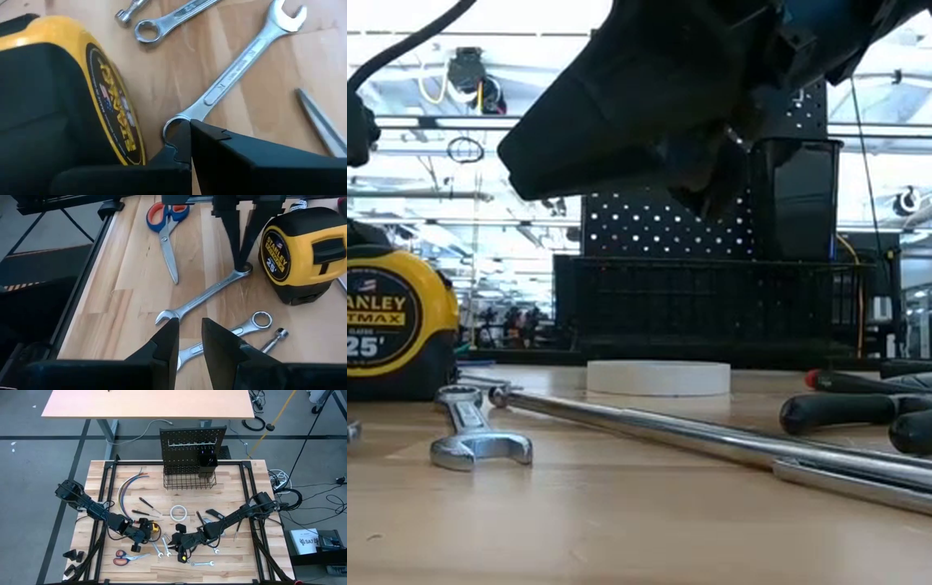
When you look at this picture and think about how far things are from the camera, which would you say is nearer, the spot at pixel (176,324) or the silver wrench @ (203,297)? The spot at pixel (176,324).
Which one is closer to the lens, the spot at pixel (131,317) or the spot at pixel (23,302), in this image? The spot at pixel (131,317).
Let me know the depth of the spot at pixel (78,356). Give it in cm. It's roughly 20.8 cm from the lens.
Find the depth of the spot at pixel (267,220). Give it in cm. The spot at pixel (267,220) sits about 18.5 cm away.
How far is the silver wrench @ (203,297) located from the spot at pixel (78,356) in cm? My estimate is 16.8 cm.
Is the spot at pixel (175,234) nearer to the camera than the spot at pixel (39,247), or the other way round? I'd say the spot at pixel (175,234).
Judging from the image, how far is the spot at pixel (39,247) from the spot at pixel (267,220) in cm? I get 216.8 cm.
